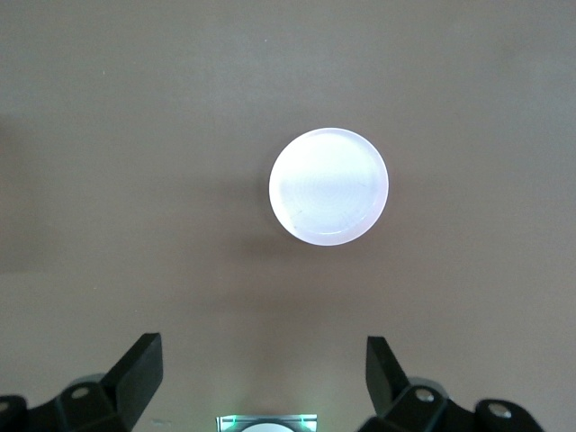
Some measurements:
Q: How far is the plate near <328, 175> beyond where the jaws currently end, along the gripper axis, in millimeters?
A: 394
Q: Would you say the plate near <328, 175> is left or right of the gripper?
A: right
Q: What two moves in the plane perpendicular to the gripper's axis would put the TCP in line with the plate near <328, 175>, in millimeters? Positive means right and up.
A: (75, 80)
